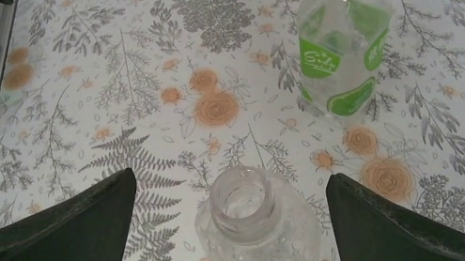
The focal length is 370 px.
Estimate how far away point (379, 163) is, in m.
0.316
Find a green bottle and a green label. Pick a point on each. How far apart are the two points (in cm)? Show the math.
Green bottle: at (344, 15), depth ≈ 24.8 cm
Green label: at (319, 62), depth ≈ 28.0 cm
Gap across the image ≈ 2.7 cm
Depth gap = 28.0 − 24.8 = 3.2 cm
Total distance = √(gap across the image² + depth gap²) = √(2.7² + 3.2²) = 4.2 cm
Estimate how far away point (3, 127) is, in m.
0.417
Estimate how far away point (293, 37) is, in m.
0.412
